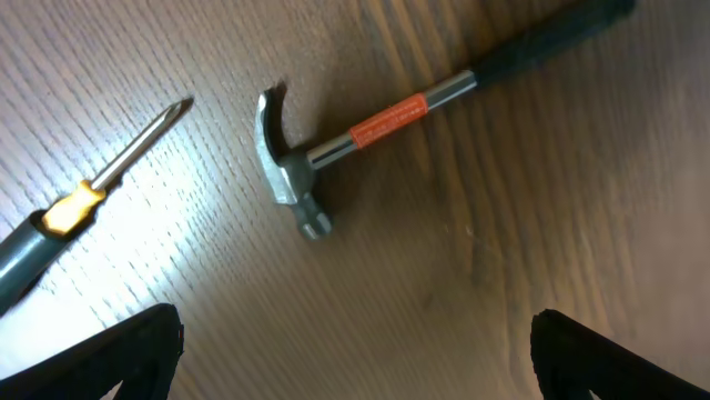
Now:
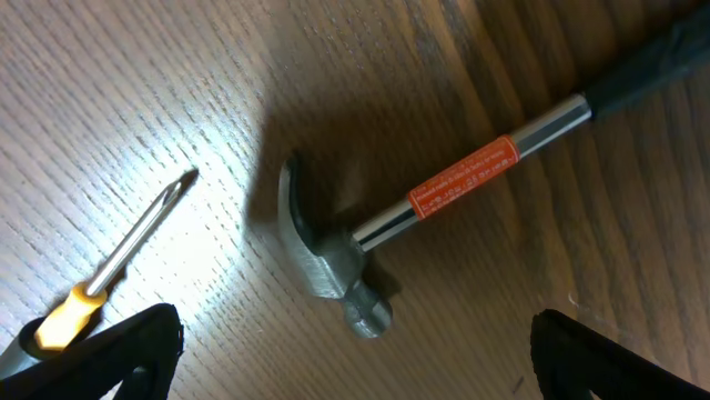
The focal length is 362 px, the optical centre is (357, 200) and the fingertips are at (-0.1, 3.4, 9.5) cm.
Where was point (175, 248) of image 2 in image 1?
[167, 161]
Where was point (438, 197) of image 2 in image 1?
[370, 131]
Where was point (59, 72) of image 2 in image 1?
[94, 9]
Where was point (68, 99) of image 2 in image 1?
[97, 30]
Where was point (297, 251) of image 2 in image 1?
[265, 164]
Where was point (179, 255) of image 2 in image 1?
[169, 167]
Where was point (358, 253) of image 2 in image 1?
[310, 170]
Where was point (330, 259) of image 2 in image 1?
[288, 171]
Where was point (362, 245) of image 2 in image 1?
[314, 163]
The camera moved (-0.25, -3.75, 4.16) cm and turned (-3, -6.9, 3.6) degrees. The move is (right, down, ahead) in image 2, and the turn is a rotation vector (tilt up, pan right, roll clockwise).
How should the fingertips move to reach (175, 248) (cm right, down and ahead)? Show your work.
Same point in image 1: (167, 161)
Lens distortion: small
Corrected for the turn = (167, 161) rotated by (3, 6.9, -3.6) degrees = (216, 154)
Parallax in y = 154 − 248 = -94 px
Pixels from centre = 154 − 200 = -46 px
Depth = (focal length × move down − pixels from centre × move ahead) ÷ parallax = (362 × (-3.75) − (-46) × 4.16) ÷ (-94) = (-1357.5 − (-191.36)) ÷ (-94) = -1166.14 ÷ (-94) = 12.4 cm
Right of the camera = (x − centre x) × depth ÷ focal length = (175 − 357) × 12.4 ÷ 362 = -6.2 cm
Down from the camera = (y − centre y) × depth ÷ focal length = (248 − 200) × 12.4 ÷ 362 = 1.6 cm
From the fingertips = (right, down, depth) − fingertips = (-6.2, 1.6, 12.4) − (-0.1, 3.4, 9.5) = (-6.1, -1.8, 2.9) cm
Would closing now pinch that exact spot? no
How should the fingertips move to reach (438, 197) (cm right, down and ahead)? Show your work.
Same point in image 1: (370, 131)
Lens distortion: small
Corrected for the turn = (370, 131) rotated by (3, 6.9, -3.6) degrees = (409, 108)
Parallax in y = 108 − 197 = -89 px
Pixels from centre = 108 − 200 = -92 px
Depth = (focal length × move down − pixels from centre × move ahead) ÷ parallax = (362 × (-3.75) − (-92) × 4.16) ÷ (-89) = (-1357.5 − (-382.72)) ÷ (-89) = -974.78 ÷ (-89) = 11.0 cm
Right of the camera = (x − centre x) × depth ÷ focal length = (438 − 357) × 11.0 ÷ 362 = 2.5 cm
Down from the camera = (y − centre y) × depth ÷ focal length = (197 − 200) × 11.0 ÷ 362 = -0.1 cm
From the fingertips = (right, down, depth) − fingertips = (2.5, -0.1, 11.0) − (-0.1, 3.4, 9.5) = (2.6, -3.5, 1.5) cm
Would closing now pinch that exact spot? no
